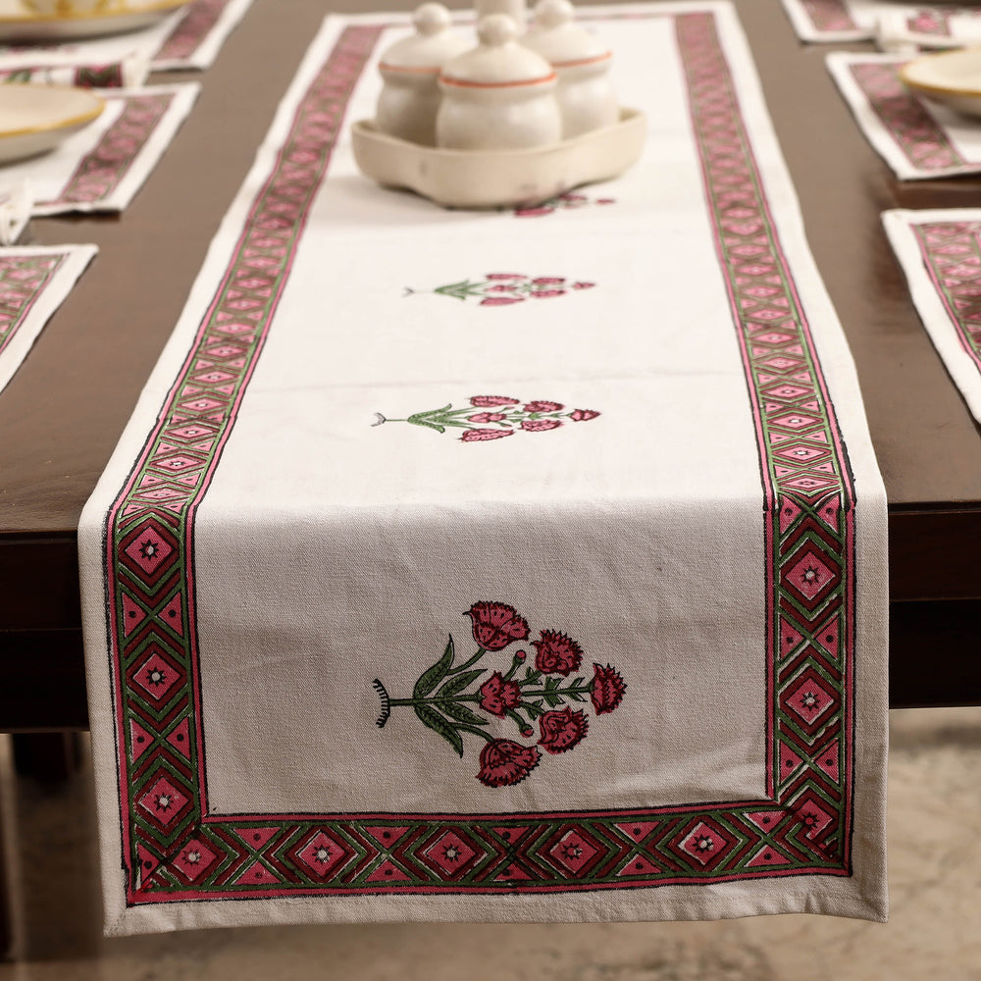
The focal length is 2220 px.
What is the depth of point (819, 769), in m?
1.10
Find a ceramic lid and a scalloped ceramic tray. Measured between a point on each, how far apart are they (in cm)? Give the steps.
Ceramic lid: at (497, 59), depth ≈ 140.4 cm
Scalloped ceramic tray: at (498, 165), depth ≈ 142.4 cm
Offset in the image plane ≈ 6.4 cm
Depth offset = 142.4 - 140.4 = 2.0 cm
Total distance = √(offset in the image plane² + depth offset²) = √(6.4² + 2.0²) = 6.7 cm
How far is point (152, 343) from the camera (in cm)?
126.5
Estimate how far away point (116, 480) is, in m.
1.11
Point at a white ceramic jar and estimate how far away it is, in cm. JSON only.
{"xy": [497, 94], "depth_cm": 140.5}
